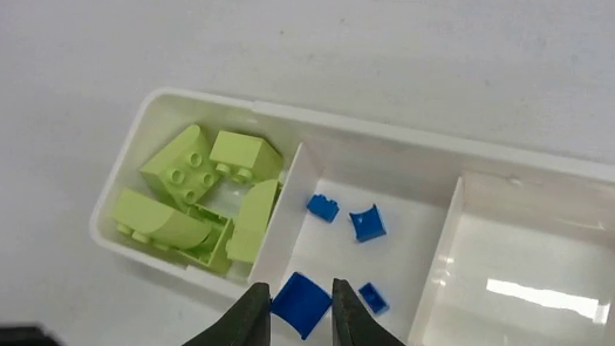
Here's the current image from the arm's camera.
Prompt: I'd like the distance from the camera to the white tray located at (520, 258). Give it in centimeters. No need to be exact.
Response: 23 cm

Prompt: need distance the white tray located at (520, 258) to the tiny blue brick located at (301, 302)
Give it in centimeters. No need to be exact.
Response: 13 cm

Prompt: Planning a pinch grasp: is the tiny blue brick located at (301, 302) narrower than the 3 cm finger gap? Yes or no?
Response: yes

